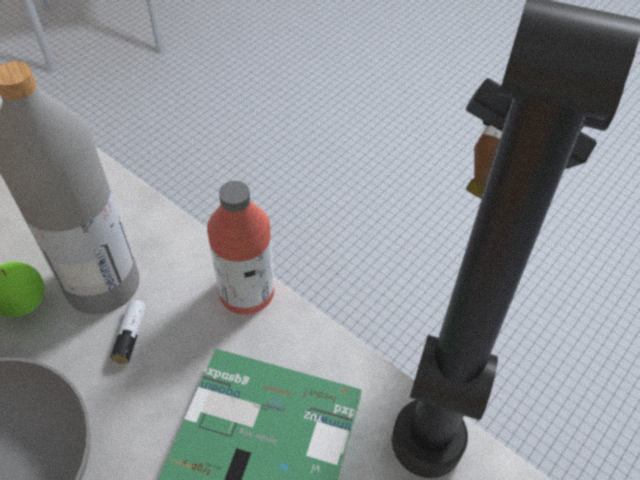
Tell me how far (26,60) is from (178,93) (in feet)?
1.923

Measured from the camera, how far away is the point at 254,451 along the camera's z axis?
0.657 meters

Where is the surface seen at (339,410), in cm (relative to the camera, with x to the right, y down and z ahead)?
(2.0, 17.4, 68.4)

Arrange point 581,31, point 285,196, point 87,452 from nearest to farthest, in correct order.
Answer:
1. point 581,31
2. point 87,452
3. point 285,196

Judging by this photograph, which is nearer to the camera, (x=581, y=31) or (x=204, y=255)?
(x=581, y=31)

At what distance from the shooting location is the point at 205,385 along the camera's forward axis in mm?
698

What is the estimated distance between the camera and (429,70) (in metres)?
2.408

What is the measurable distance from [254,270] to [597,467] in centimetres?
120.6

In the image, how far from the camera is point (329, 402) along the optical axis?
68.9 centimetres

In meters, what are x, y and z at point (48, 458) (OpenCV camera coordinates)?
(-0.270, 0.217, 0.669)

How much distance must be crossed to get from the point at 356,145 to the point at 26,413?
1.617 m

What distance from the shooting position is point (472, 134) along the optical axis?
2.214m

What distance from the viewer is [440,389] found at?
0.542 metres

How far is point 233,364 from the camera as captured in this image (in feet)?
2.341

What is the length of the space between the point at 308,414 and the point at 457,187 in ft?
4.905

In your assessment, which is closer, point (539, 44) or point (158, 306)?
point (539, 44)

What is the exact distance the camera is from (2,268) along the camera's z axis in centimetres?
72.9
